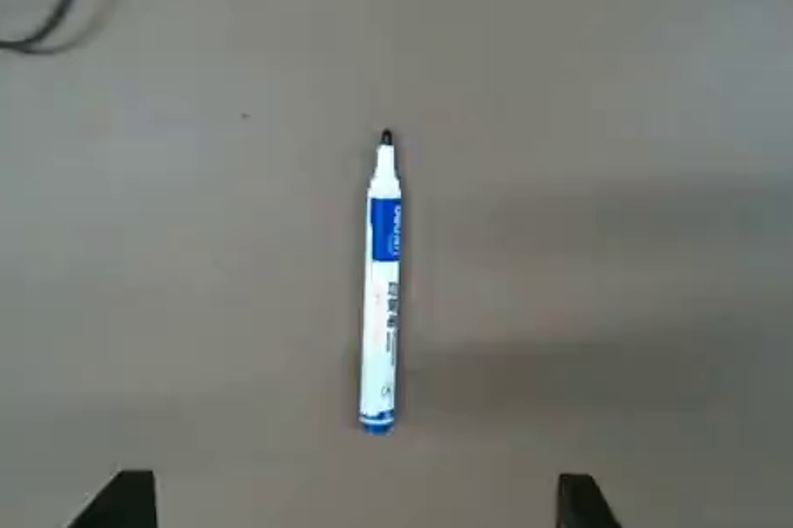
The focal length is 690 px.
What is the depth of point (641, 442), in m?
0.323
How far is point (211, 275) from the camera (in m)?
0.318
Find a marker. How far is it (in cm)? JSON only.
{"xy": [384, 197], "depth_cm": 30.5}
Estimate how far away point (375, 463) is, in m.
0.326
